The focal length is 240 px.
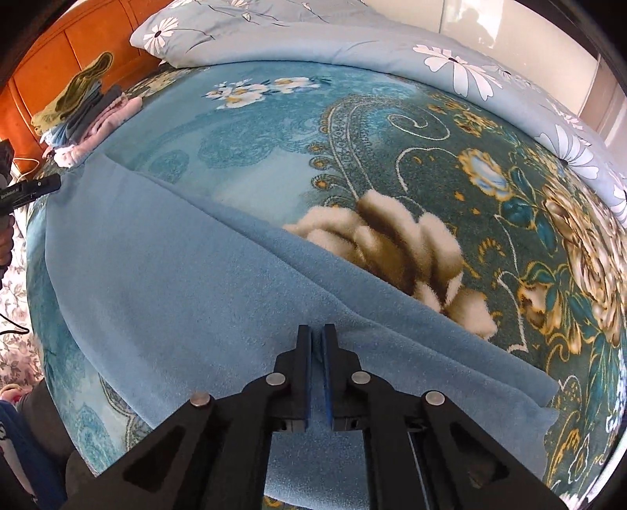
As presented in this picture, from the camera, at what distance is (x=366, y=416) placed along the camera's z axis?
6.1 centimetres

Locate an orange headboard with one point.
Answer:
(43, 67)

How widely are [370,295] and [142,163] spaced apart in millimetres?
328

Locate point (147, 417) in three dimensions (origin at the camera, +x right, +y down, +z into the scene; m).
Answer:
(-0.099, 0.089, 0.099)

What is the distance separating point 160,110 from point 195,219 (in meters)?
0.41

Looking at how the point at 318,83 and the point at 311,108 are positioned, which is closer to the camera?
the point at 311,108

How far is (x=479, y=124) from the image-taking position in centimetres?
24.3

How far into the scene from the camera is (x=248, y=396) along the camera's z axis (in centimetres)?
6.7

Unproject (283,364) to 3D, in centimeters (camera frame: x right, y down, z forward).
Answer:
(-1.1, 3.7, 8.8)

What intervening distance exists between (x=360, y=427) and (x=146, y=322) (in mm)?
141

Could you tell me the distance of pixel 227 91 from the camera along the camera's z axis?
331 millimetres

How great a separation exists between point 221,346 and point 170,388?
43 mm

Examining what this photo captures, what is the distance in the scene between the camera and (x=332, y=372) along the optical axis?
83 millimetres

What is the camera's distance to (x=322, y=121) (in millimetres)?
237

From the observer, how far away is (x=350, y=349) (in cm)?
11.5

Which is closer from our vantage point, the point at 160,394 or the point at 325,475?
the point at 325,475

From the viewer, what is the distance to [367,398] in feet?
0.21

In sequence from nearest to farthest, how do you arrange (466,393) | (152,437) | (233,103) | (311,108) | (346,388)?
(152,437), (346,388), (466,393), (311,108), (233,103)
